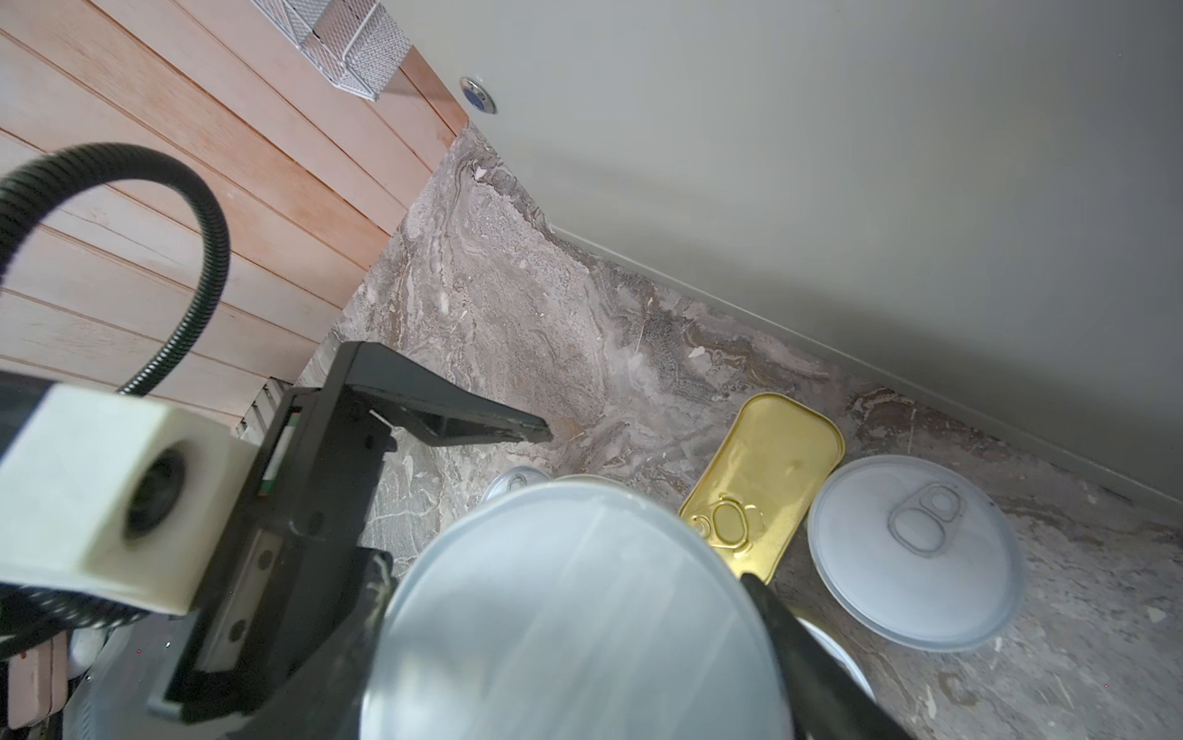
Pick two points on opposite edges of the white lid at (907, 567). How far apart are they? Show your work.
Real size: about 7.4 cm
Edge pixels: (873, 630), (959, 475)
Size in pixels = sqrt((959 - 873)^2 + (630 - 475)^2) = 177 px
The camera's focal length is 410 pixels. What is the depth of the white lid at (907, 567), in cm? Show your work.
Depth = focal length * real size / size in pixels = 410 * 7.4 / 177 = 17.1 cm
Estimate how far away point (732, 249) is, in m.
0.233
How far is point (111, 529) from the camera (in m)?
0.085
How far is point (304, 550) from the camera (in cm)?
14.2
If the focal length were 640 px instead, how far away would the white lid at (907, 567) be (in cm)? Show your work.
Depth = focal length * real size / size in pixels = 640 * 7.4 / 177 = 26.8 cm
